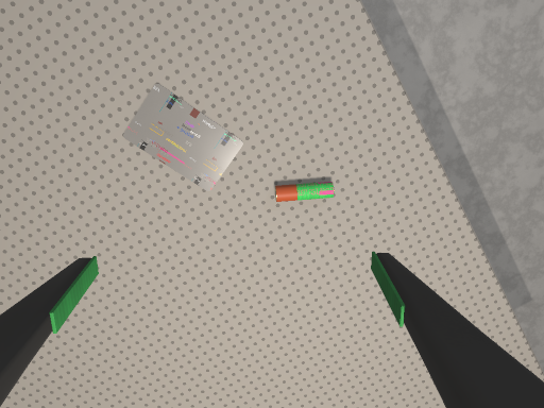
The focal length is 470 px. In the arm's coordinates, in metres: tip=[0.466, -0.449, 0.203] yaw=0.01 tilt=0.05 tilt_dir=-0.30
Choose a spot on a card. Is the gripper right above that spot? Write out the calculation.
Card: at (183, 137)
Going straight down, the gripper lands at: (234, 137)
Error right in the picture ~ -0.042 m
Error up in the picture ~ 0.000 m
Picture right, in the arm's axes = (cos(yaw), sin(yaw)) = (cos(0.01), sin(0.01)) = (1.000, 0.010)
Picture up, in the arm's axes = (-sin(yaw), cos(yaw)) = (-0.010, 1.000)
Move = error right * picture right + error up * picture up = -0.042 * (1.000, 0.010) + 0.000 * (-0.010, 1.000) = (-0.042, 0.000) m
Goal = tip + move = (0.466, -0.449) + (-0.042, 0.000) = (0.424, -0.449) m
Distance to move = sqrt((-0.042)**2 + 0.000**2) = 0.042 m
Lined up (within 0.02 m)? 0.042 >= 0.02, so no
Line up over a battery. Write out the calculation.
Battery: at (304, 191)
Going straight down, the gripper lands at: (234, 137)
Error right in the picture ~ 0.059 m
Error up in the picture ~ -0.046 m
Picture right, in the arm's axes = (cos(yaw), sin(yaw)) = (cos(0.01), sin(0.01)) = (1.000, 0.010)
Picture up, in the arm's axes = (-sin(yaw), cos(yaw)) = (-0.010, 1.000)
Move = error right * picture right + error up * picture up = 0.059 * (1.000, 0.010) + (-0.046) * (-0.010, 1.000) = (0.059, -0.045) m
Goal = tip + move = (0.466, -0.449) + (0.059, -0.045) = (0.525, -0.494) m
Distance to move = sqrt(0.059**2 + (-0.045)**2) = 0.074 m
Already lined up (within 0.02 m)? 0.074 >= 0.02, so no
